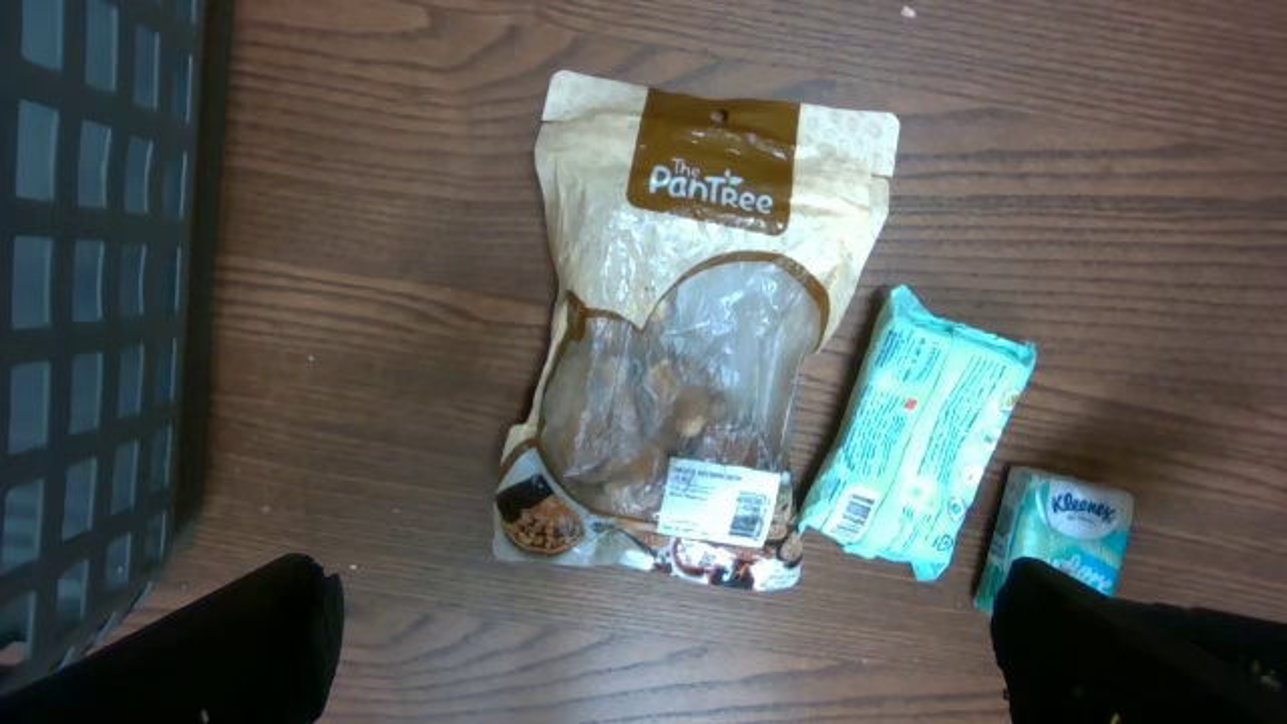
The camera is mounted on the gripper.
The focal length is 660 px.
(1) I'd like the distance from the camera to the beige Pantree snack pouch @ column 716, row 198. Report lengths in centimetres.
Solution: Approx. 28.0 centimetres.
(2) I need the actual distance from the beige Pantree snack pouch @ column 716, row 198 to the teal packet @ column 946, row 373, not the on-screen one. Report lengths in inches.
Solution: Approx. 5.1 inches.
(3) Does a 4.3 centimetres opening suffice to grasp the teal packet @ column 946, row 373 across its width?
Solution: Nope.
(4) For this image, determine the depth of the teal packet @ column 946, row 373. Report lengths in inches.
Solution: Approx. 11.5 inches.
